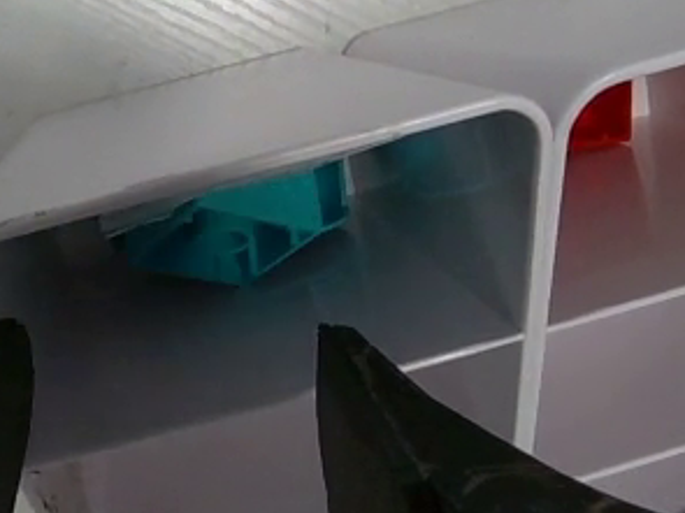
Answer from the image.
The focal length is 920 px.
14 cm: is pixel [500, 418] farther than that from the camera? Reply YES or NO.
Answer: YES.
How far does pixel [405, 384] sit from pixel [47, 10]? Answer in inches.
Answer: Approximately 6.8 in.
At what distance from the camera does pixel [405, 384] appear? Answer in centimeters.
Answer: Approximately 11.6 cm.
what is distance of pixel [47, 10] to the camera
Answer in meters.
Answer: Approximately 0.238 m.
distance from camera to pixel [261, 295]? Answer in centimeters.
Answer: Approximately 20.0 cm.
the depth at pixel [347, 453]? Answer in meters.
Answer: Approximately 0.115 m.
